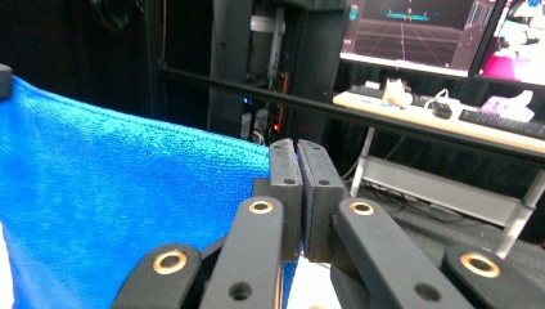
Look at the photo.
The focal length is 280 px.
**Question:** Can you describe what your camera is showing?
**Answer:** Your dark gripper fingers reach forward beside a bright blue cloth, with a black bar, a desk holding keyboards and small items, and lit monitors in the background.

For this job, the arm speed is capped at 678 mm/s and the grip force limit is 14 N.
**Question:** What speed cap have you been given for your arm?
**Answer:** 678 mm/s

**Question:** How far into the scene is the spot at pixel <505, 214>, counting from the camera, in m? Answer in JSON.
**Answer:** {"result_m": 1.31}

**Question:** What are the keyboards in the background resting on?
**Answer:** The desk

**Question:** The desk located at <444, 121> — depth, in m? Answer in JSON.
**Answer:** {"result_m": 1.01}

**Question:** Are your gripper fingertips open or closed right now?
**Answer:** Closed together

